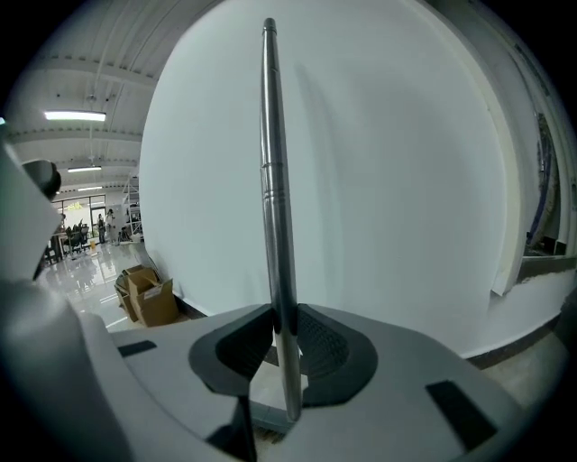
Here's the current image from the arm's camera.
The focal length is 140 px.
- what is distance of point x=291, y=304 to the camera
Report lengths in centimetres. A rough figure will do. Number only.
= 10
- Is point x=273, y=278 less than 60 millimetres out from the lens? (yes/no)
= No
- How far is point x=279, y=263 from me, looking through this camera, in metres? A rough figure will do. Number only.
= 0.10
